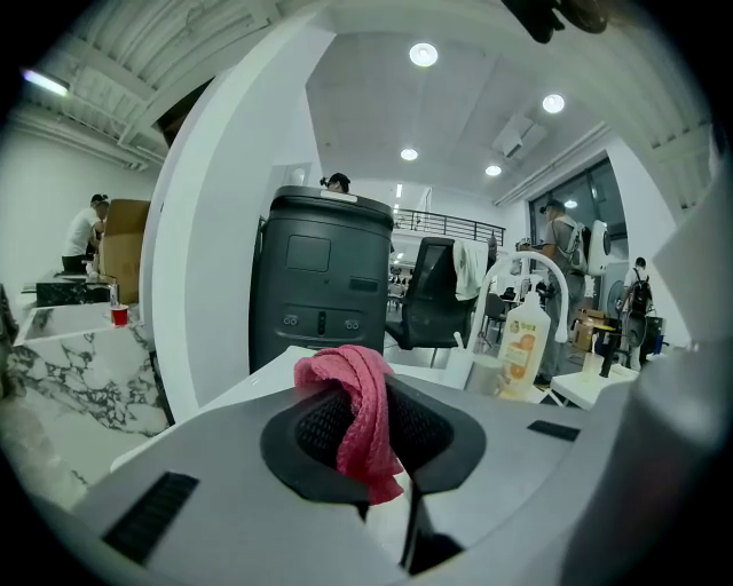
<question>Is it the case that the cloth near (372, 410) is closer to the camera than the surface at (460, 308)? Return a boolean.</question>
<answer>true</answer>
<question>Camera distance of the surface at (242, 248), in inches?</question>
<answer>Approximately 19 inches.</answer>
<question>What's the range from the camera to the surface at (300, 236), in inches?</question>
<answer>Approximately 24 inches.</answer>
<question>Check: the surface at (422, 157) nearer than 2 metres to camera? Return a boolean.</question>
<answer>false</answer>
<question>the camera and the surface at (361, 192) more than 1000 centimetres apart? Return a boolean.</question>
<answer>false</answer>
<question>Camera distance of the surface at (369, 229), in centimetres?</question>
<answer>67 centimetres from the camera.</answer>
